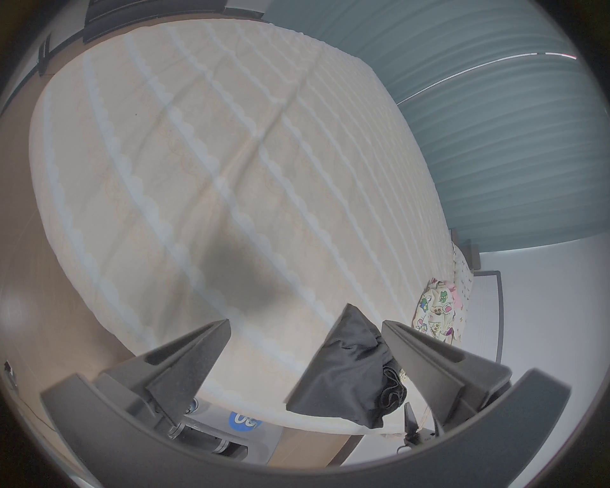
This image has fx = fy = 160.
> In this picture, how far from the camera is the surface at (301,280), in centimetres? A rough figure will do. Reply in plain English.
Looking through the camera, the surface at (301,280) is about 20 cm away.
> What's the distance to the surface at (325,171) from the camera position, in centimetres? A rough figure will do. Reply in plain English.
The distance between the lens and the surface at (325,171) is 25 cm.
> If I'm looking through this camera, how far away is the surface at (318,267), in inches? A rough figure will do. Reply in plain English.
The surface at (318,267) is at a depth of 9 in.
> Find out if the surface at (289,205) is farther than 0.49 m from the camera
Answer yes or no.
no
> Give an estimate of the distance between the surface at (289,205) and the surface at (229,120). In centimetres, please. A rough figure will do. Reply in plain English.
Measured point to point, the surface at (289,205) and the surface at (229,120) are 13 cm apart.
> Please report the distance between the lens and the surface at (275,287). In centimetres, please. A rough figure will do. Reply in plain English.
From the lens, the surface at (275,287) is about 18 cm away.
